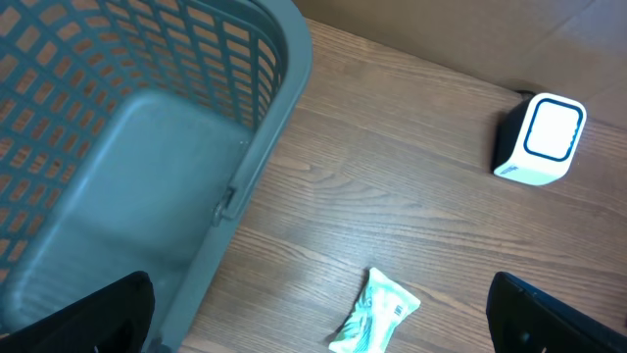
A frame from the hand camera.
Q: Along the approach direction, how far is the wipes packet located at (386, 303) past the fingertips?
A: 247mm.
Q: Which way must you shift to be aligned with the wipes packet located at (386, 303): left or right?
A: Right, I think.
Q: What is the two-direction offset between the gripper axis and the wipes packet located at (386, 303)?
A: You'd move 98mm right and 276mm down.
